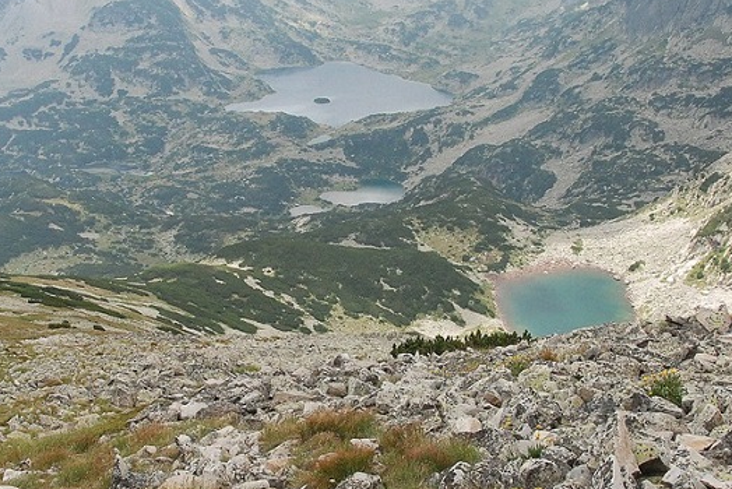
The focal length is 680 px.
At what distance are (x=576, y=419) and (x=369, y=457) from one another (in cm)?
414

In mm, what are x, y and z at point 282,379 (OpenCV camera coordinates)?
(-2451, 3981, 19865)

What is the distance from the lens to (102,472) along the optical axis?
12384mm

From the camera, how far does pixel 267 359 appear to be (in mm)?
37893

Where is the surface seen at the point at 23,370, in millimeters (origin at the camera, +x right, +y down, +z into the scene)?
(-16257, 6036, 31943)

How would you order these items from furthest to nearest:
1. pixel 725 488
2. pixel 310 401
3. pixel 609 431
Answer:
pixel 310 401, pixel 609 431, pixel 725 488

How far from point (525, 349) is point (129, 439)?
15.2 metres

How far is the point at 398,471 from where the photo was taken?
9862 mm

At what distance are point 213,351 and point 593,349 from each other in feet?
77.3

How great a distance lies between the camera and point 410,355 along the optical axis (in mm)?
26026

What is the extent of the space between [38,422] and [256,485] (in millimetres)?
14484

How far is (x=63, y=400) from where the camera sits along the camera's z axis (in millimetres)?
24685

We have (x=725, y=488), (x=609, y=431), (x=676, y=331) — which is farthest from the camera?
(x=676, y=331)

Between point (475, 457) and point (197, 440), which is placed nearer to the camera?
point (475, 457)

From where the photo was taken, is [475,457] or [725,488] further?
[475,457]

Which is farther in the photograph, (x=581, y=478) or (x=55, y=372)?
(x=55, y=372)

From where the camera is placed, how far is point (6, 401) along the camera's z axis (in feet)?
83.7

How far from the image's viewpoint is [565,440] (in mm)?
10587

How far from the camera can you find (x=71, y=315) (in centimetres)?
6357

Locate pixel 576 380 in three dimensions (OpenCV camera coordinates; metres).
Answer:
(4.84, 3.17, 15.76)

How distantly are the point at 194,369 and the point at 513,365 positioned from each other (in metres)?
15.7

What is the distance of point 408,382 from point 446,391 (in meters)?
2.48

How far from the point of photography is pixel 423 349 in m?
29.7
